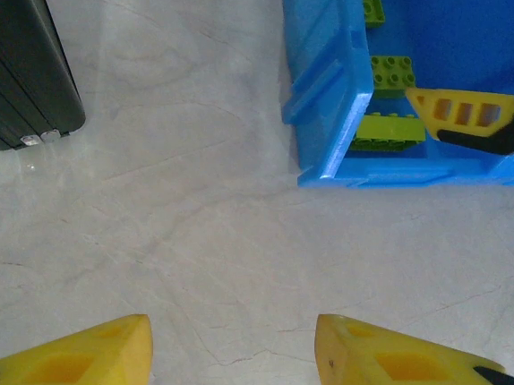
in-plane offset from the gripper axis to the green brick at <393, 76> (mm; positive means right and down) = [141, -37]
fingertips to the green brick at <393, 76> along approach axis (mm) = 250
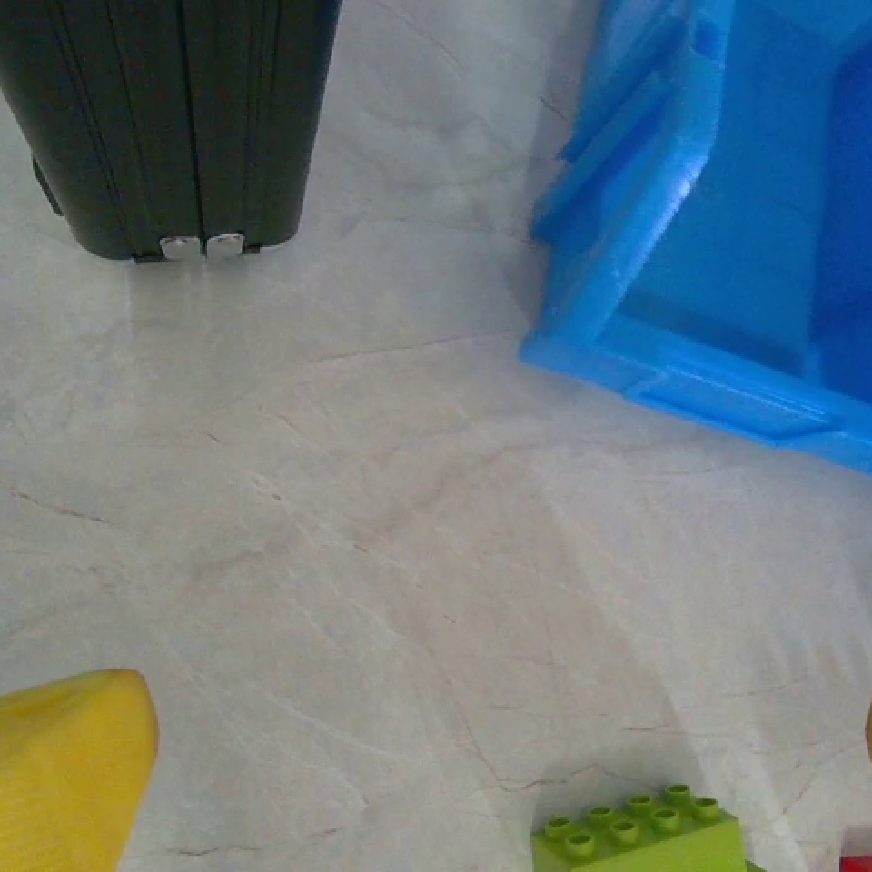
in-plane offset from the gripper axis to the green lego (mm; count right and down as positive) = [57, 146]
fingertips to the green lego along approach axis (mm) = 84
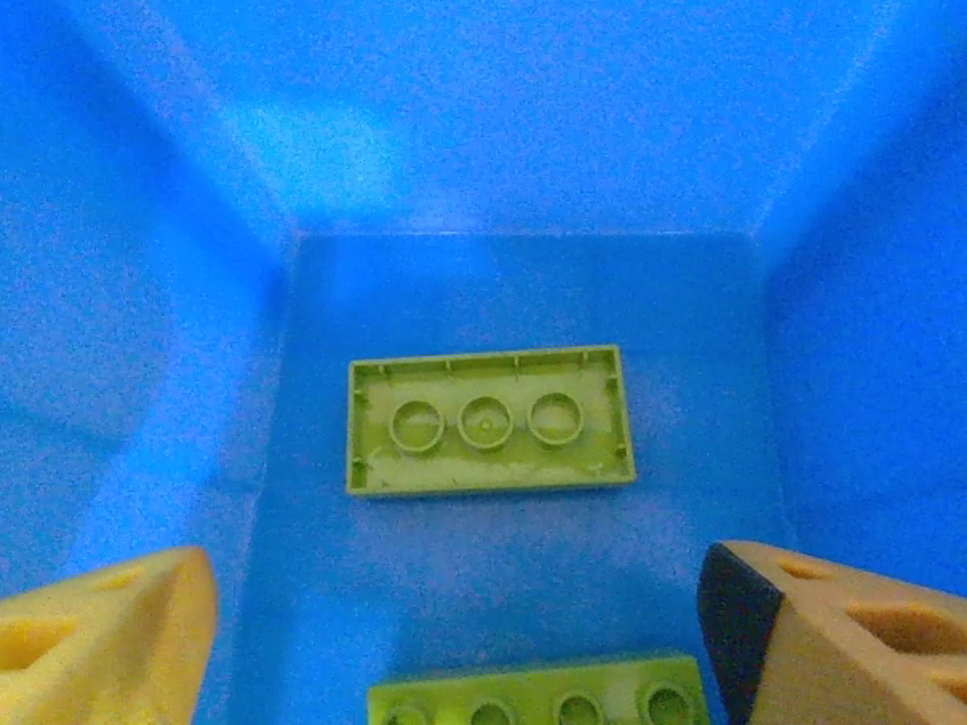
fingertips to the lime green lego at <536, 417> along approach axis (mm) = 60
